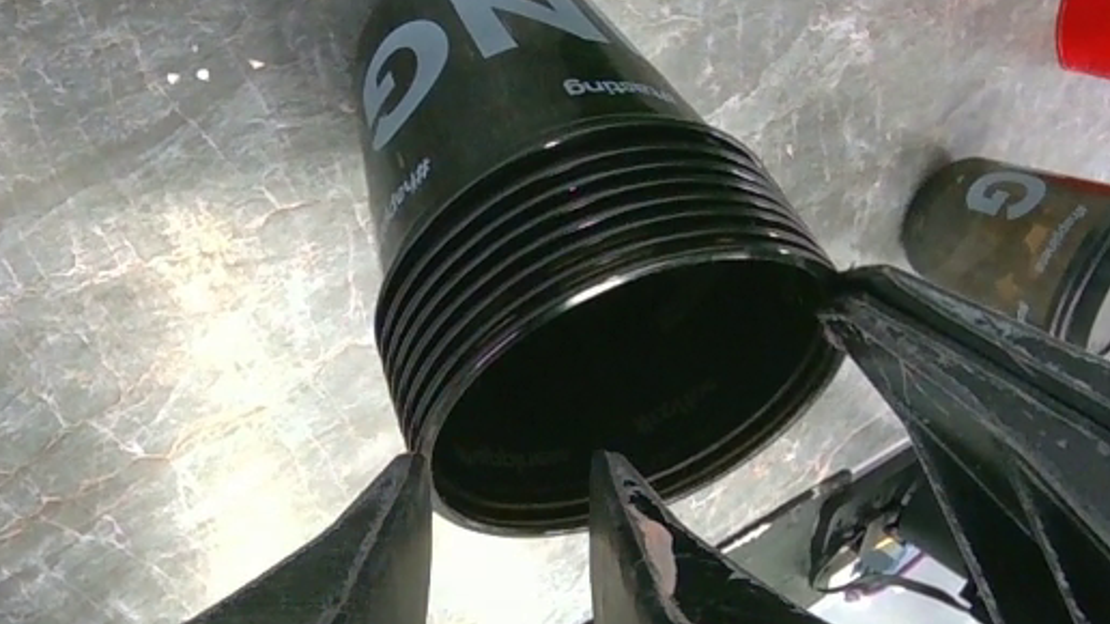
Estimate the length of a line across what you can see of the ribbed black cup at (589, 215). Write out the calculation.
Physical size ≈ 7.2 cm
Endpoints: (386, 279), (758, 163)
Apparent size = √((758 − 386)² + (279 − 163)²) = 390 px
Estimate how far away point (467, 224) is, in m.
0.160
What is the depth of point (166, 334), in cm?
24.7
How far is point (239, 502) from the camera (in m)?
0.288
